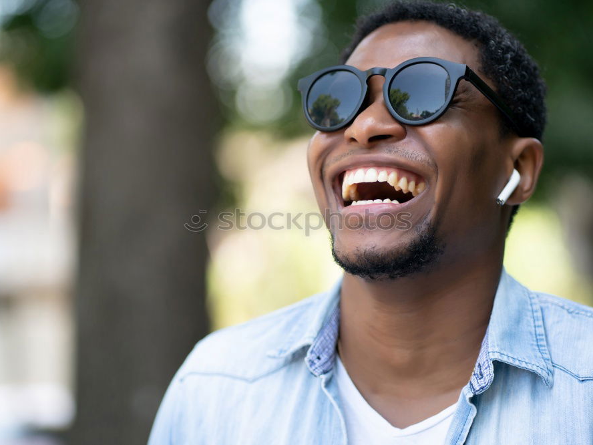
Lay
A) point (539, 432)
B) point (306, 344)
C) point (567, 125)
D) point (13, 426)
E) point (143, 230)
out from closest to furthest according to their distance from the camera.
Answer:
point (539, 432)
point (306, 344)
point (143, 230)
point (567, 125)
point (13, 426)

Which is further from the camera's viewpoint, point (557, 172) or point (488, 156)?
point (557, 172)

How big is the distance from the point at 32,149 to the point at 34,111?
6.47 ft

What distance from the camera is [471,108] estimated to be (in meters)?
2.31

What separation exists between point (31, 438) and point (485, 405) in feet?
25.2

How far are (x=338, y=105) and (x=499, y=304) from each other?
3.02 ft

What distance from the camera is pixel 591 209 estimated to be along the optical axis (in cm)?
1112

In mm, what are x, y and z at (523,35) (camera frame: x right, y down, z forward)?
(1692, -1393, 4774)

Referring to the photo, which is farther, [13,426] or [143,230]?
[13,426]

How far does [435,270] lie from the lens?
226 cm

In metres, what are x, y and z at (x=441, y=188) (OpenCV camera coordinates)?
(0.50, -0.12, 2.20)

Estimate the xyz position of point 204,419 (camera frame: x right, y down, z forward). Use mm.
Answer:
(-328, 699, 2270)

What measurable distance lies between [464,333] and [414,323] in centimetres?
18

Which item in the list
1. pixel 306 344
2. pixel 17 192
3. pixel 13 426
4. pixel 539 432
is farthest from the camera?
pixel 17 192

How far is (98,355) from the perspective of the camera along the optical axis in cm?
398

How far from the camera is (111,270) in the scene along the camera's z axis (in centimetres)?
398

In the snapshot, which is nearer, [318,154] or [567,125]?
[318,154]

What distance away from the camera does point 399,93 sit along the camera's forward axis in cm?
226

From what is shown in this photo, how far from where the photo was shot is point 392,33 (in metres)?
2.50

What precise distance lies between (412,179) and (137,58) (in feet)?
8.19

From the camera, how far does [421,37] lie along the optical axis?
7.94ft

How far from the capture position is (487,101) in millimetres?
2354

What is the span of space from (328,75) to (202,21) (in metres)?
2.11
